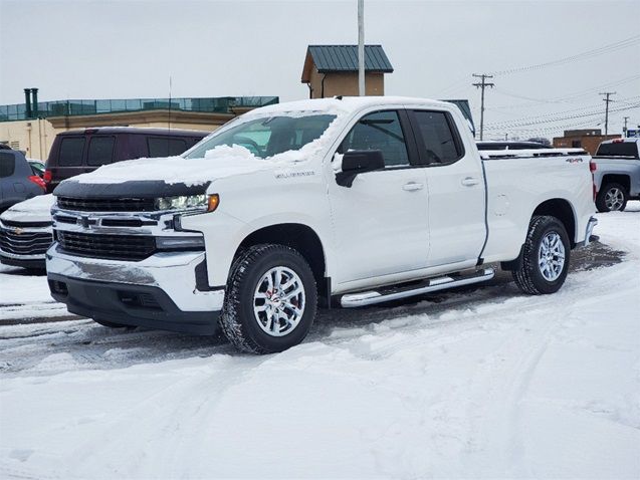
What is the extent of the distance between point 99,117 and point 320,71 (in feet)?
45.2

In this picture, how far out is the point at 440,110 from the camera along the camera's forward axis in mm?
7120

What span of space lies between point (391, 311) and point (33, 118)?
1631 inches

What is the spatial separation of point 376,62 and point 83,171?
2197cm

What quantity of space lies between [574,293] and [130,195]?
492 cm

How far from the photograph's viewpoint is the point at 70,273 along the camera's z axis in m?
5.59

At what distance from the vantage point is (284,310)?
220 inches

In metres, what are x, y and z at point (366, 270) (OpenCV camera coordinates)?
(0.37, 0.25, 6.12)

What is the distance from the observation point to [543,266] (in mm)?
7881

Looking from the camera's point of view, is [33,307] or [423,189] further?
[33,307]

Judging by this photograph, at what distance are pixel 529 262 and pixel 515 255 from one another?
0.63ft

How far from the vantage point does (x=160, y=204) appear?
5137 mm

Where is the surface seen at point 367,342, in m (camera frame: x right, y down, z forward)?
(0.36, 0.79, 5.84)

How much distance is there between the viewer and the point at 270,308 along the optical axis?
5.48 m

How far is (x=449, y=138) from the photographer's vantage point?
708 cm

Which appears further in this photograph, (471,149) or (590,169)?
(590,169)

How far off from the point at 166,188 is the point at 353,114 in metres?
1.88

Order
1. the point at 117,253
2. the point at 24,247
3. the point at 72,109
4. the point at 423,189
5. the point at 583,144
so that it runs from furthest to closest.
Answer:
1. the point at 583,144
2. the point at 72,109
3. the point at 24,247
4. the point at 423,189
5. the point at 117,253

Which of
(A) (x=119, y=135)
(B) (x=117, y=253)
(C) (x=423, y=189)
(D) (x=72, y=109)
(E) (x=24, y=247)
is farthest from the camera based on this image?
(D) (x=72, y=109)

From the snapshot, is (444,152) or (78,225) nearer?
(78,225)

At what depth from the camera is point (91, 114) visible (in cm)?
3929

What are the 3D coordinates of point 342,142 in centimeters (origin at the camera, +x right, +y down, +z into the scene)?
(18, -78, 612)

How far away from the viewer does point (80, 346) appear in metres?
6.01
